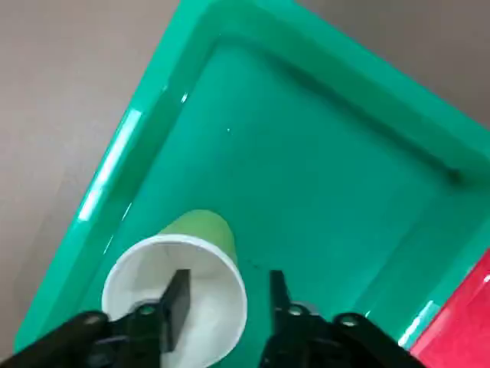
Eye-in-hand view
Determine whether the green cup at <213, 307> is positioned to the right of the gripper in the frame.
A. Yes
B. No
B. No
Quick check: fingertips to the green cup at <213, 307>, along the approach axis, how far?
0.8 cm
